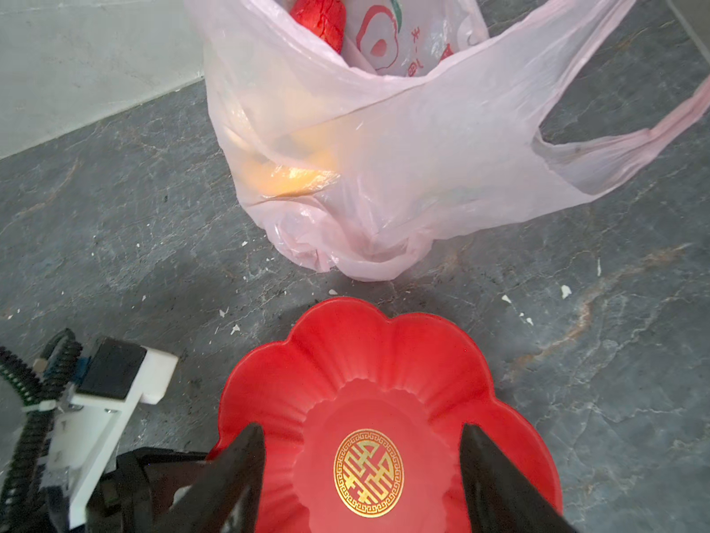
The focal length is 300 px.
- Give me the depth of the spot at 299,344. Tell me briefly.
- I'd say 10.0 in.
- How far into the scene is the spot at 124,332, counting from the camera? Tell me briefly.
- About 14.0 in from the camera.
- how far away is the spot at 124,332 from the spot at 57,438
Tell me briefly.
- roughly 8.6 in
